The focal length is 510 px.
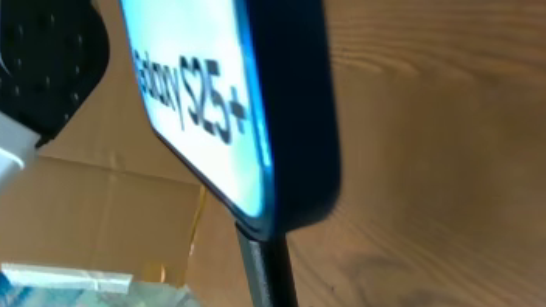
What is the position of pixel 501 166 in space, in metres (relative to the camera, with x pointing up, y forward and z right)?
(-0.011, 0.405, 0.184)

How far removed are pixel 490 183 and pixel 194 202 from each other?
0.68m

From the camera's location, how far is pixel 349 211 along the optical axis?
570 mm

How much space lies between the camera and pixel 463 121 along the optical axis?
1.481 feet

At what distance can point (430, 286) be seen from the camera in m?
0.44

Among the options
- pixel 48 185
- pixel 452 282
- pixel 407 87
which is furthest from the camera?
pixel 48 185

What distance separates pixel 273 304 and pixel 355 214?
48.5 cm

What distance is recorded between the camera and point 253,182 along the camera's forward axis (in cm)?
4.3

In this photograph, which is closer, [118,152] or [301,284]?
[301,284]

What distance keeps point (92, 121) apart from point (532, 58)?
73.1cm

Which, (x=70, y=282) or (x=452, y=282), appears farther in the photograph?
(x=70, y=282)

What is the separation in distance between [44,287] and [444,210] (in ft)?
2.63

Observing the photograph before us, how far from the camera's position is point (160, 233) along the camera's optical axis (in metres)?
0.98

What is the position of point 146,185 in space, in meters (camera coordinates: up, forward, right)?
(-0.061, 0.955, -0.240)

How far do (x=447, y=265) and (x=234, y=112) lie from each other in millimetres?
431

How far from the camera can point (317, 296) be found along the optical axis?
59.1cm

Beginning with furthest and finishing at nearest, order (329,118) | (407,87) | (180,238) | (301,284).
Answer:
(180,238)
(301,284)
(407,87)
(329,118)

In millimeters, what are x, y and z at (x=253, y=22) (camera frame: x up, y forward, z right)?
(9, 37, -1)

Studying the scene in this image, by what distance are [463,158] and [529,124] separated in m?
0.07

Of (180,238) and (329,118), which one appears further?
(180,238)

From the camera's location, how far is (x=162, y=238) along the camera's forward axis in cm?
98.3

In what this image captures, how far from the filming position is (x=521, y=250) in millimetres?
374

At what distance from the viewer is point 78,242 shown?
92.9 centimetres
